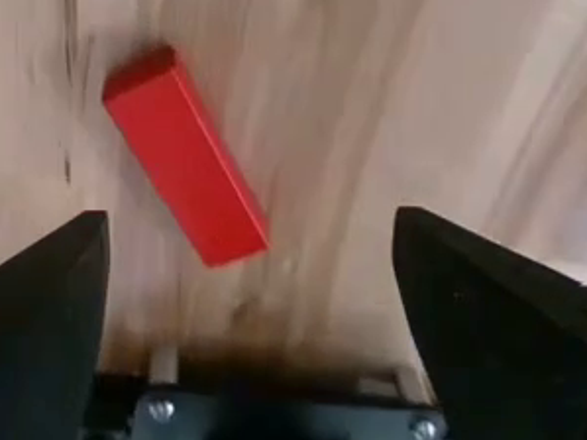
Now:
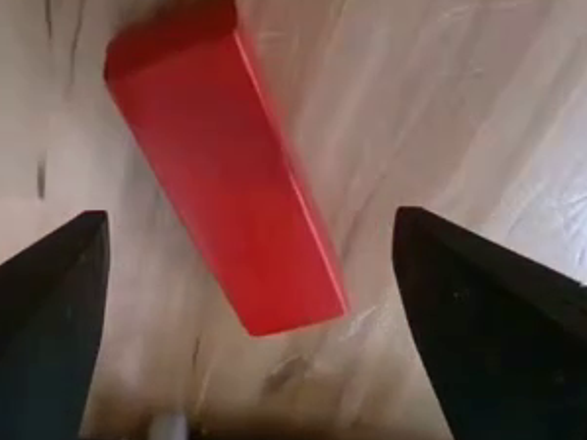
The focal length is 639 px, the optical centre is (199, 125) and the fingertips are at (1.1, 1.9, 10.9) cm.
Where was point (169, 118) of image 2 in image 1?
[142, 122]
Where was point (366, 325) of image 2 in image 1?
[294, 264]
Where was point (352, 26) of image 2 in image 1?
[247, 65]
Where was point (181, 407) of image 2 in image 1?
[173, 340]
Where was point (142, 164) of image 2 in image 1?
[130, 156]
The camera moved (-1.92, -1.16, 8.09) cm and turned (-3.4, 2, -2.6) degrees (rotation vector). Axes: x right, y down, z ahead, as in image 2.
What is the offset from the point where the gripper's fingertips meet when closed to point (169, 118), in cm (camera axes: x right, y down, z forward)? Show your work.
In image 1: (142, 122)
Lens distortion: small
Corrected for the turn = (142, 122) rotated by (3.4, -2, 2.6) degrees = (120, 81)
Shift in x = 120 - 169 = -49 px
Pixels from centre = 120 - 199 = -79 px
Depth = (focal length * move right - pixels from centre * move ahead) / shift = (639 * (-1.92) - (-79) * 8.09) / (-49) = (-1226.88 - (-639.11)) / (-49) = -587.77 / (-49) = 12.0 cm
Right of the camera = (x - centre x) * depth / focal length = (169 - 199) * 12.0 / 639 = -0.6 cm
Down from the camera = (y - centre y) * depth / focal length = (118 - 125) * 12.0 / 639 = -0.1 cm
From the fingertips = (right, down, depth) - fingertips = (-0.6, -0.1, 12.0) - (1.1, 1.9, 10.9) = (-1.7, -2.0, 1.1) cm
Between the fingers? no
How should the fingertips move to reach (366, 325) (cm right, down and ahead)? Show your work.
In image 1: (294, 264)
Lens distortion: small
Corrected for the turn = (294, 264) rotated by (3.4, -2, 2.6) degrees = (265, 228)
Shift in x = 265 - 366 = -101 px
Pixels from centre = 265 - 199 = 66 px
Depth = (focal length * move right - pixels from centre * move ahead) / shift = (639 * (-1.92) - 66 * 8.09) / (-101) = (-1226.88 - 533.94) / (-101) = -1760.82 / (-101) = 17.4 cm
Right of the camera = (x - centre x) * depth / focal length = (366 - 199) * 17.4 / 639 = 4.5 cm
Down from the camera = (y - centre y) * depth / focal length = (325 - 125) * 17.4 / 639 = 5.4 cm
From the fingertips = (right, down, depth) - fingertips = (4.5, 5.4, 17.4) - (1.1, 1.9, 10.9) = (3.4, 3.5, 6.5) cm
Between the fingers? no
